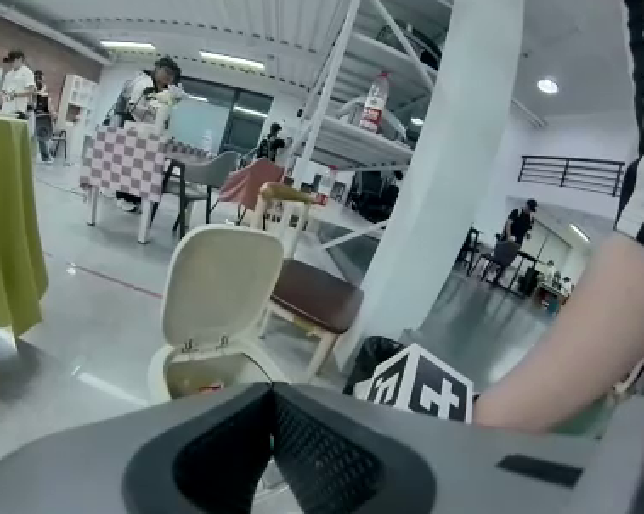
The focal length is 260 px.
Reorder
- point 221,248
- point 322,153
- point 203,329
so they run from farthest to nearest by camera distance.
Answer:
point 322,153 > point 203,329 > point 221,248

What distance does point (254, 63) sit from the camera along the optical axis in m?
3.716

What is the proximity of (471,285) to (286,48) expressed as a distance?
4.693m

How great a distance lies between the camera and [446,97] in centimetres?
96.5

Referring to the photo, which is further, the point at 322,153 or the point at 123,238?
the point at 322,153

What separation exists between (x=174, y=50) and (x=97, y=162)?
426.8cm

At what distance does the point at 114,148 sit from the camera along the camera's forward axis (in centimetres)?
131.8

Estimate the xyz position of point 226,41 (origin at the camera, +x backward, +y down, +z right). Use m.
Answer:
(-3.325, -3.593, -1.381)

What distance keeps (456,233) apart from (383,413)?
1.095 metres

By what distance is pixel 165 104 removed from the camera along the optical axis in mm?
1395

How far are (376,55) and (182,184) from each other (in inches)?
53.11

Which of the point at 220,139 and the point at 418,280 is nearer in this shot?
the point at 418,280

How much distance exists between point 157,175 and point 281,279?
4.075 feet

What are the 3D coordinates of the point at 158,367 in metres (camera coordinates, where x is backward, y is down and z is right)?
(-0.330, 0.176, -0.248)

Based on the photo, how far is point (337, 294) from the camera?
34.13 inches

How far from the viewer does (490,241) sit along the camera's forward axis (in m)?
6.627

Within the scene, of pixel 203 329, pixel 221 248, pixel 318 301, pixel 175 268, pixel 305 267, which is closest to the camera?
pixel 175 268

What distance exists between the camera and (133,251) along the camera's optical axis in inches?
54.04

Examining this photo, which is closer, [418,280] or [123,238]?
[418,280]

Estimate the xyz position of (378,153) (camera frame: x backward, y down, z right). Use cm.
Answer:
(-140.3, -57.0, 32.3)

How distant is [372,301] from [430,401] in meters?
0.983

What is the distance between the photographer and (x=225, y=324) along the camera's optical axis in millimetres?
441

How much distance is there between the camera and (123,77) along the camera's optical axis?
3.483 m
